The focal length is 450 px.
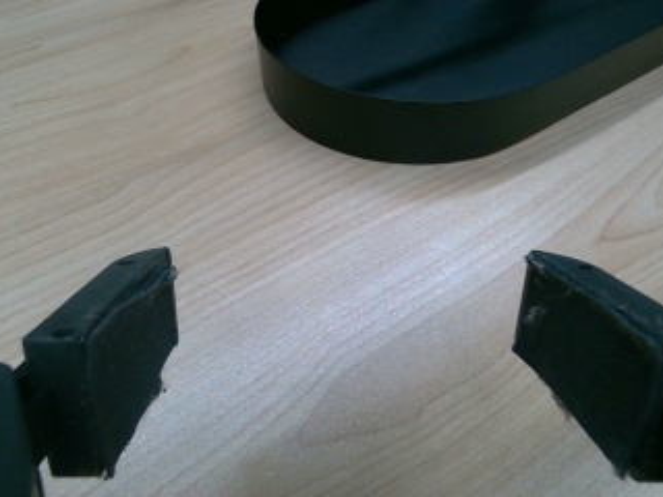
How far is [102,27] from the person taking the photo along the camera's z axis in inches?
10.75

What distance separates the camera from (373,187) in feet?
0.604

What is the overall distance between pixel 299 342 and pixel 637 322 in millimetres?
93

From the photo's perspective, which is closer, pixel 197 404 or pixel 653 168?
pixel 197 404

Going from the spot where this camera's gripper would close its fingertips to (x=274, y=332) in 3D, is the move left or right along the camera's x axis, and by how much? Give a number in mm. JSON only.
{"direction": "left", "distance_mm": 21}

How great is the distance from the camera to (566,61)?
23.5 cm

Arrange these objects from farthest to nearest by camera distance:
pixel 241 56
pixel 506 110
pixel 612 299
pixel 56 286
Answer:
pixel 241 56 → pixel 506 110 → pixel 56 286 → pixel 612 299

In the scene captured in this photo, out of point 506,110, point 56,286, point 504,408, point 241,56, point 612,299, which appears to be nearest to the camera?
point 612,299

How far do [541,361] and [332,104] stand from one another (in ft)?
0.409

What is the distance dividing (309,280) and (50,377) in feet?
0.329

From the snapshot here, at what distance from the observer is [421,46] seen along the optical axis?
24.5 centimetres

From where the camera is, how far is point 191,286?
15.5cm

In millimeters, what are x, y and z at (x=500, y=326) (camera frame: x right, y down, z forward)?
(53, 25, 146)

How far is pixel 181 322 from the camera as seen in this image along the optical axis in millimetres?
147

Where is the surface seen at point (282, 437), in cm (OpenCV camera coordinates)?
(-1.4, 5.3, 12.5)

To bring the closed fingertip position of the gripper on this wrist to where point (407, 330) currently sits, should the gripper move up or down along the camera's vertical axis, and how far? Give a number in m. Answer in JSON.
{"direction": "down", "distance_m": 0.018}

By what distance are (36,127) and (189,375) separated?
0.161 m

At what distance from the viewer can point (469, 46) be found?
0.244 metres

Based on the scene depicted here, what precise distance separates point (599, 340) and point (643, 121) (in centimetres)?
17.6

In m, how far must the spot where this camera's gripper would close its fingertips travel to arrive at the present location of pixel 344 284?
0.042

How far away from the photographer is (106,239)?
6.63 inches

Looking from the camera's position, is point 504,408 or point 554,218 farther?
point 554,218

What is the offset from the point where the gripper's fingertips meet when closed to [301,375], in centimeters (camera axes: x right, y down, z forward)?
(-1.2, 3.1, 2.2)

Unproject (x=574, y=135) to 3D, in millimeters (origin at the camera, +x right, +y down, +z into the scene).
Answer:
(106, -49, 202)

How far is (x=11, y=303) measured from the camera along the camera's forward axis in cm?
15.1

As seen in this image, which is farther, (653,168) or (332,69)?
(332,69)

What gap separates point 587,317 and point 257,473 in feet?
0.293
